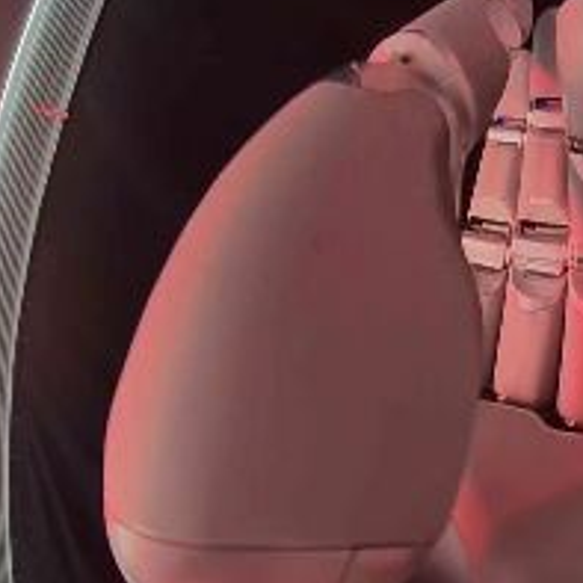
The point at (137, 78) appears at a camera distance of 45.0 inches.
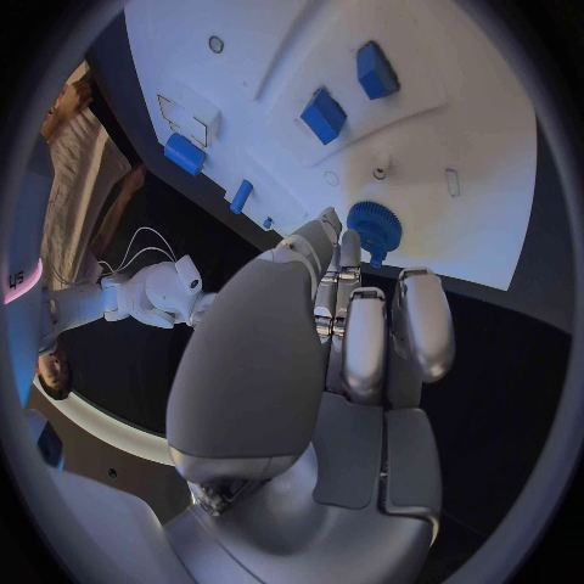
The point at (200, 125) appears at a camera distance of 4.5 inches.
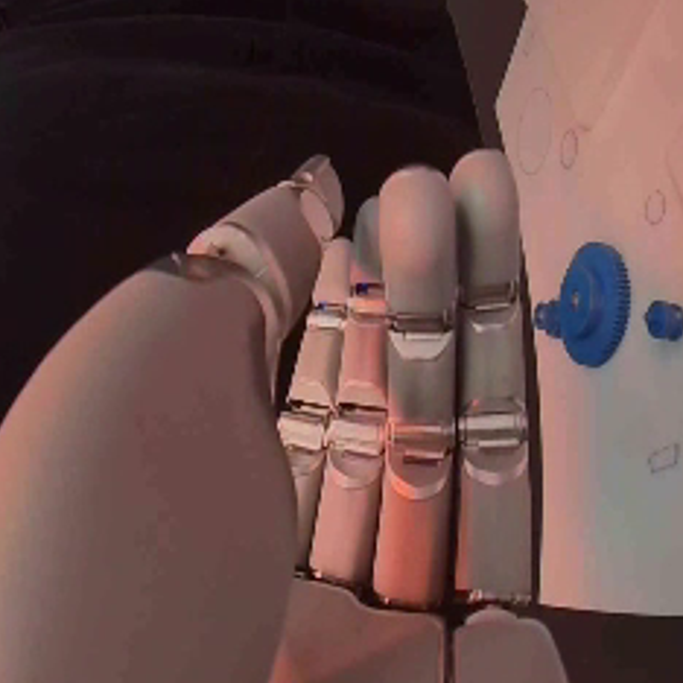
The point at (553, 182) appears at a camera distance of 11.5 inches.
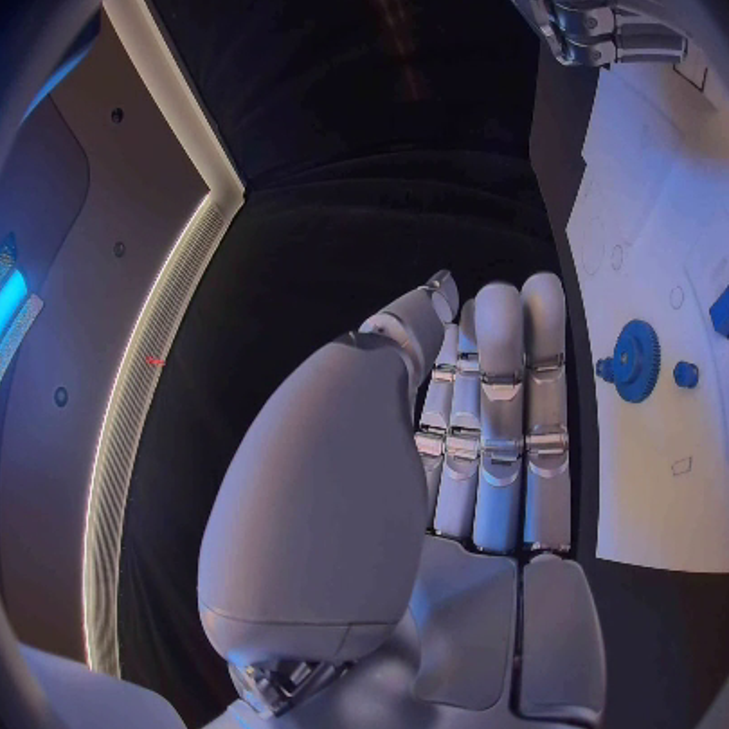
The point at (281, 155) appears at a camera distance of 49.7 inches.
